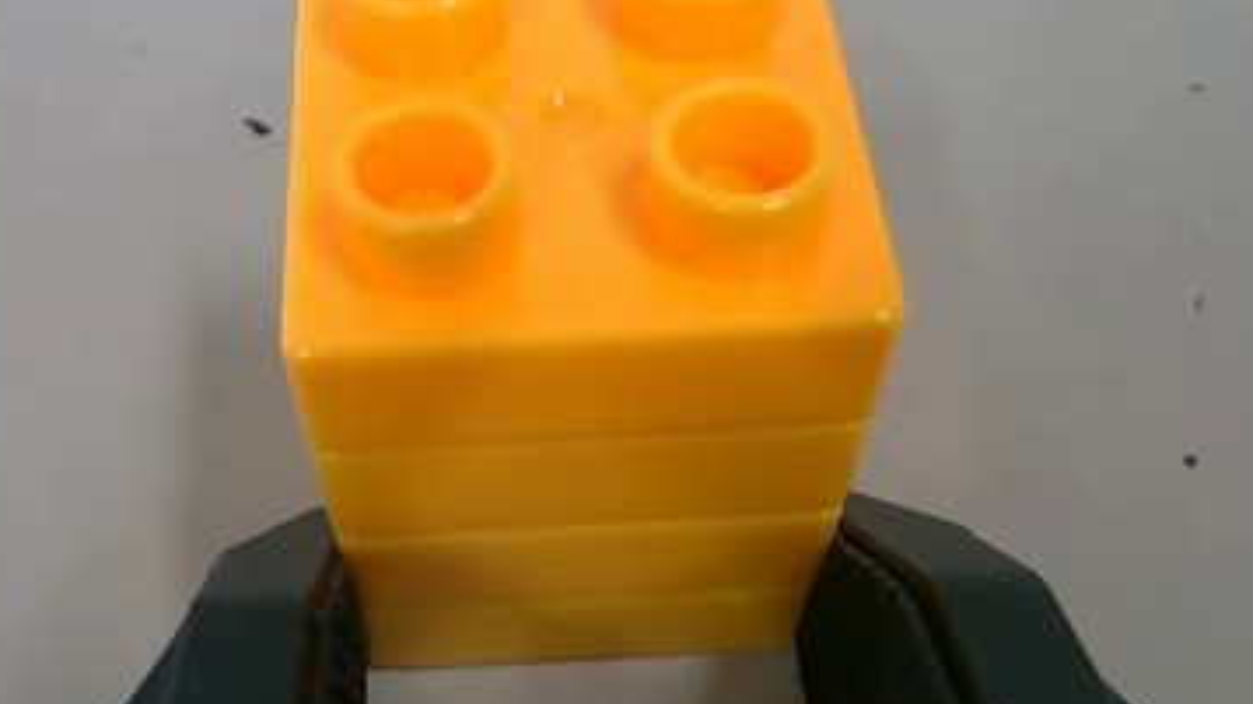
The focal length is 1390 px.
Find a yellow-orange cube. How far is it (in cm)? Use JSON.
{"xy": [589, 292], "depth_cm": 7.4}
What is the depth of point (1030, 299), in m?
0.115
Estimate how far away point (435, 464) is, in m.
0.082
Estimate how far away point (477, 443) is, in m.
0.080
